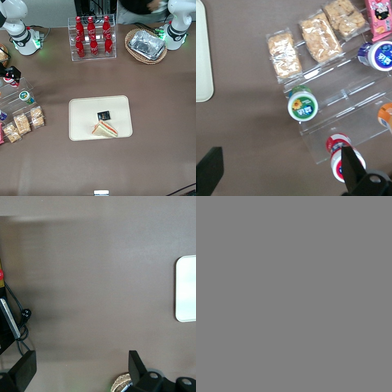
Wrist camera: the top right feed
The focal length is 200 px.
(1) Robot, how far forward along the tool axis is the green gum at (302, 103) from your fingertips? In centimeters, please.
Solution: 21.6 centimeters along the approach axis.
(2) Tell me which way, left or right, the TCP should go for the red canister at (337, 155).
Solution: The red canister at (337, 155)? right.
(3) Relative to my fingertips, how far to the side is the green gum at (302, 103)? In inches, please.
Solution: 0.8 inches right, more or less.
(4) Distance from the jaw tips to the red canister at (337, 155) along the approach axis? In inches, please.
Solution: Approx. 6.6 inches.
